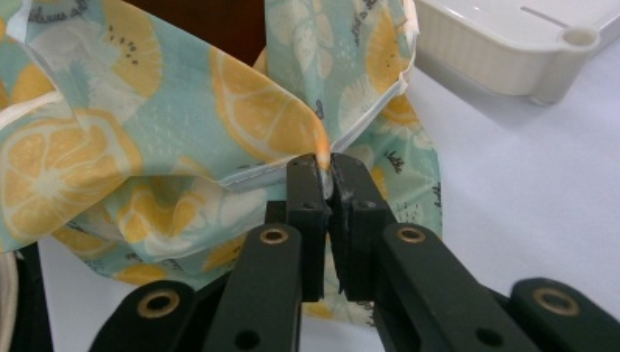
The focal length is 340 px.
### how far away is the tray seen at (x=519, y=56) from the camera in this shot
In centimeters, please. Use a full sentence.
The tray seen at (x=519, y=56) is at a depth of 16.7 centimeters.

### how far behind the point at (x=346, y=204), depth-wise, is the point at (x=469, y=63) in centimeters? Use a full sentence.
Along the viewing axis, the point at (x=469, y=63) lies beyond the point at (x=346, y=204) by 11.2 centimeters.

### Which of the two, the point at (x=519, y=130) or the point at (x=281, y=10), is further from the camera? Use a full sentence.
As for the point at (x=519, y=130) and the point at (x=281, y=10), the farther away is the point at (x=519, y=130).

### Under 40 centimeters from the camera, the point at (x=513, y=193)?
Yes.

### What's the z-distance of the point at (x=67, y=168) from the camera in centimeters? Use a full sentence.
From the lens, the point at (x=67, y=168) is about 10.3 centimeters away.

